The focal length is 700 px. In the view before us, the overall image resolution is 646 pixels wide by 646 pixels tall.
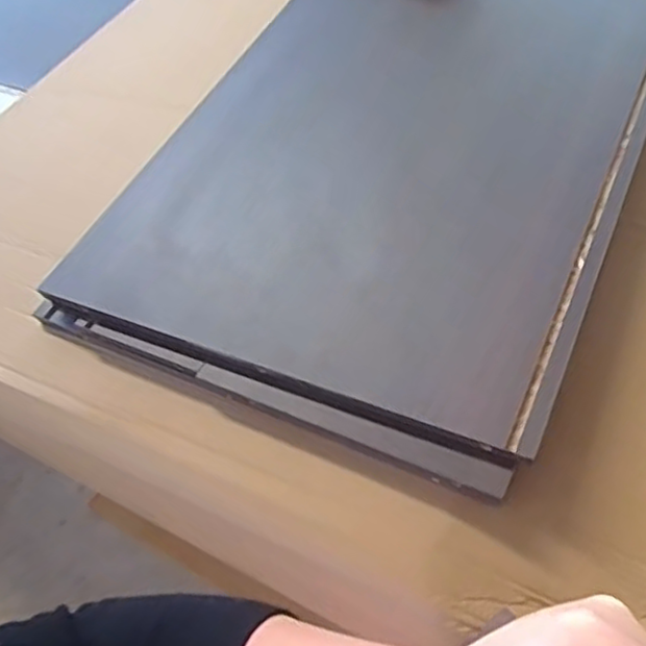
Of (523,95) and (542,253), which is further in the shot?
(523,95)

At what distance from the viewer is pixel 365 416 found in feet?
2.15

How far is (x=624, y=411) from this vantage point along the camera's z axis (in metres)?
0.65

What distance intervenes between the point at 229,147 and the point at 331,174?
144mm

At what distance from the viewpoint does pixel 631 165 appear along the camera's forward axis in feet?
2.39

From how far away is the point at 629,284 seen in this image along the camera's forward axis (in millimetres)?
701

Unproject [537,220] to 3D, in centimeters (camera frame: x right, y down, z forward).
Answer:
(23.5, -11.3, 74.0)

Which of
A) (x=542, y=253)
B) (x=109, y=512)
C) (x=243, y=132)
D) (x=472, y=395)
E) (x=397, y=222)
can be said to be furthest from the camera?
(x=109, y=512)

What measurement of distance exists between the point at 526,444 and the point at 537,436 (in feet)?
0.04

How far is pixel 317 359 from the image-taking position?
0.72 meters

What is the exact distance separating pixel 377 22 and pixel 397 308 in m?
0.51

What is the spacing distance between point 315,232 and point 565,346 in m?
0.31

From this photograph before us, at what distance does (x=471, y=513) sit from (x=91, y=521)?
1.25 metres

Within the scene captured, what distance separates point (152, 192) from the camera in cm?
88.3

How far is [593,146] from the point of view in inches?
30.19

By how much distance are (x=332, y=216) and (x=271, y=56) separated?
13.60 inches

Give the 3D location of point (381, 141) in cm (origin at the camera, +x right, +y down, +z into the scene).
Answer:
(7.2, -22.4, 84.6)

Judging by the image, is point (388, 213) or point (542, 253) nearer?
point (542, 253)

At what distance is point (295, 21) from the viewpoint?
1061mm

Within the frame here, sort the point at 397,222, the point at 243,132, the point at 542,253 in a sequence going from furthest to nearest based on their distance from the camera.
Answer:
1. the point at 243,132
2. the point at 397,222
3. the point at 542,253

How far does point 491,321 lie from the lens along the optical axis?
0.68m

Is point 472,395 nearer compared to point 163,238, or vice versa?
point 472,395

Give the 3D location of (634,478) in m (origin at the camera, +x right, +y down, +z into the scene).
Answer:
(0.284, 0.143, 0.621)
